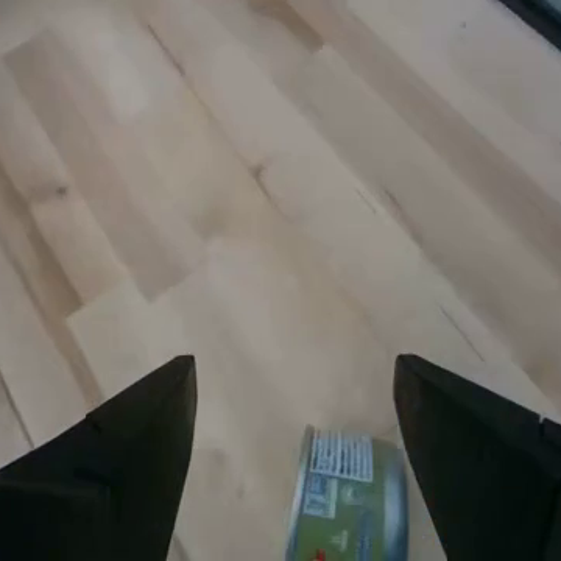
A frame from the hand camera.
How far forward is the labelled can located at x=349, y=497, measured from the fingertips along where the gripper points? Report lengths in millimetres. 68 millimetres
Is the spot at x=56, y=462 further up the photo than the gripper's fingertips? no
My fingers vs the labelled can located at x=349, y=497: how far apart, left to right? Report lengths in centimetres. 3.0 centimetres to the right
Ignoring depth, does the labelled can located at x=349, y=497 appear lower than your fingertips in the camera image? yes
